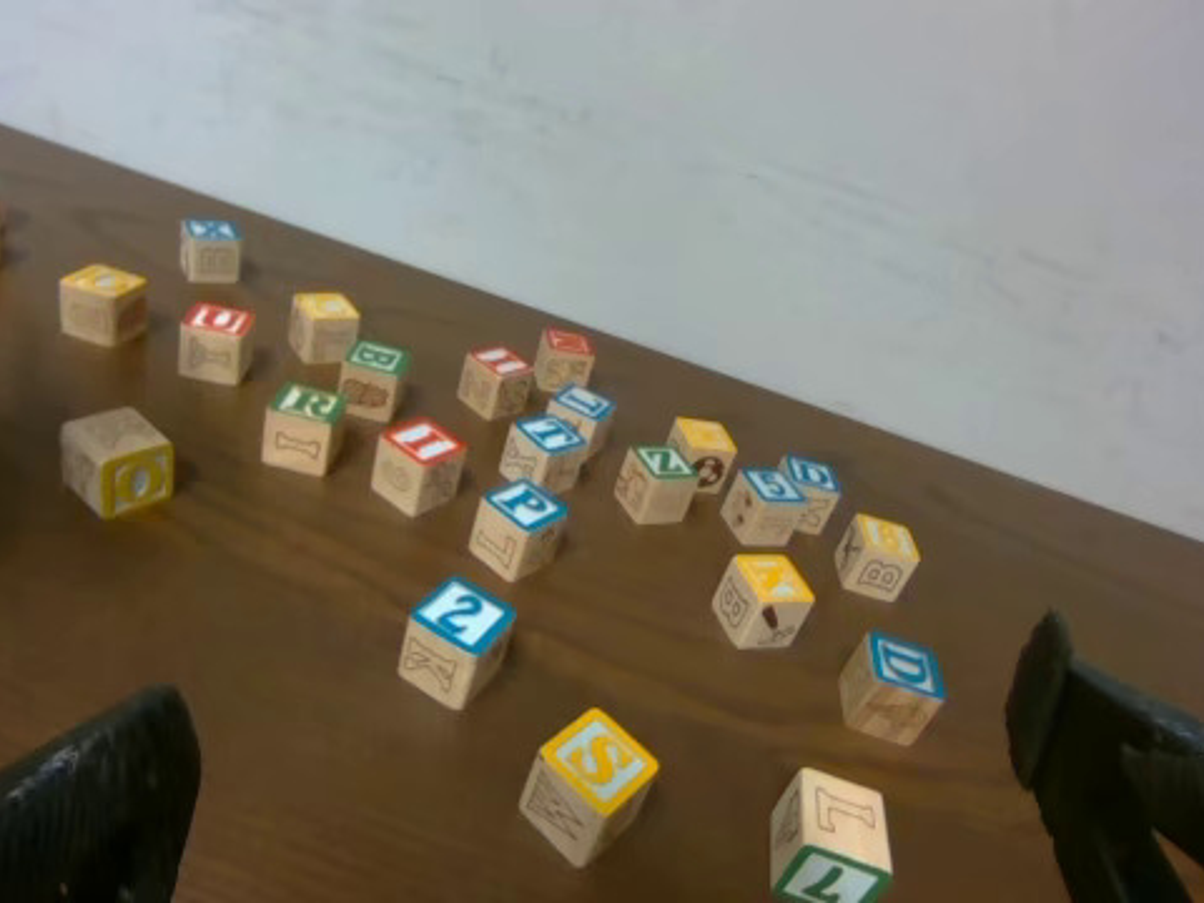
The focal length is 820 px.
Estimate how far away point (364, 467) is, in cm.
39.8
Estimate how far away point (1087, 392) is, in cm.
56.4
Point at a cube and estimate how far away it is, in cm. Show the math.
Pixel: (460, 623)
Endpoints: (426, 692), (482, 591)
Size in pixels = √((482 − 426)² + (692 − 591)²) = 115 px
Real size ≈ 4.1 cm
Depth = focal length × real size ÷ size in pixels = 820 × 4.1 ÷ 115 = 29.2 cm
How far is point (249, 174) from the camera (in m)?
0.619
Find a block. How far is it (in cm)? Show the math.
Pixel: (593, 768)
Endpoints: (540, 831), (634, 737)
Size in pixels = √((634 − 540)² + (831 − 737)²) = 133 px
Real size ≈ 4.2 cm
Depth = focal length × real size ÷ size in pixels = 820 × 4.2 ÷ 133 = 25.9 cm
